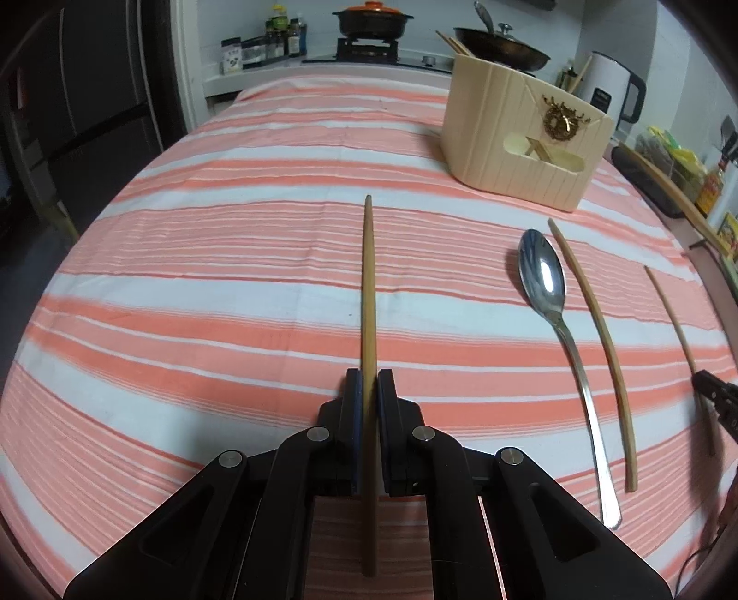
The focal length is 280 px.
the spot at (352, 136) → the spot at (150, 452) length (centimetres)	35
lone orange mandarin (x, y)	lone orange mandarin not visible
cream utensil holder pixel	(521, 138)
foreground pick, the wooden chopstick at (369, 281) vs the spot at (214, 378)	spot at (214, 378)
